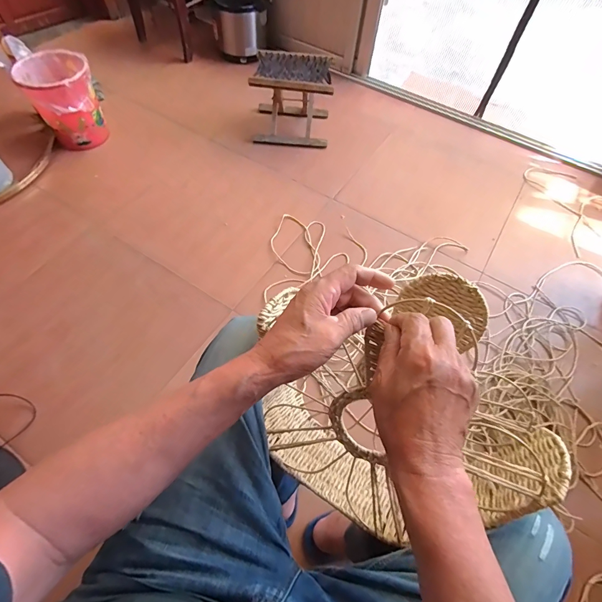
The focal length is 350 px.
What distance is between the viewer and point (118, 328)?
3.294ft

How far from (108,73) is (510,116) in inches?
70.38

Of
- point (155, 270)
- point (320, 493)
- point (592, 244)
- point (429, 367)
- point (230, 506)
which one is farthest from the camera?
point (592, 244)

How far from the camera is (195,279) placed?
109.9cm

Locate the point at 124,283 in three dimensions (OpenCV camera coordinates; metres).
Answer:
(-0.552, -0.054, 1.091)

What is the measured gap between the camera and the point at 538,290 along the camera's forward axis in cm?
112.6

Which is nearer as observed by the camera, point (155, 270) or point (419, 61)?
point (155, 270)

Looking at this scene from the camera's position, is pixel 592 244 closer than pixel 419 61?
Yes

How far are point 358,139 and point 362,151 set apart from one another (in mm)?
74

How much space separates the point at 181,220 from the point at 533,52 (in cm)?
148.5

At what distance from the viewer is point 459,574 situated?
24.8cm

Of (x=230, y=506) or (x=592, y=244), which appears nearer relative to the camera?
(x=230, y=506)

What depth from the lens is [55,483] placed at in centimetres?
28.4

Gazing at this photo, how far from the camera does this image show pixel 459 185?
4.430 feet

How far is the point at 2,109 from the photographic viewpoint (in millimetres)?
1405

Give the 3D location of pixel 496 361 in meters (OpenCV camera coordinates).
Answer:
(0.557, 0.171, 0.991)

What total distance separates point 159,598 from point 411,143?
5.225 ft

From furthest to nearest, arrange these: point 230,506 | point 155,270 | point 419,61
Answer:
point 419,61 > point 155,270 > point 230,506

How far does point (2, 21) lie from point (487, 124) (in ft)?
7.611

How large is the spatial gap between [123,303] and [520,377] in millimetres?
1154

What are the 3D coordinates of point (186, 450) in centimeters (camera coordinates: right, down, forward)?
(-10.5, 13.7, 31.8)

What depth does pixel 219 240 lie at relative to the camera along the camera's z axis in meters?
1.185

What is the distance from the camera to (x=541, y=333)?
1.036m
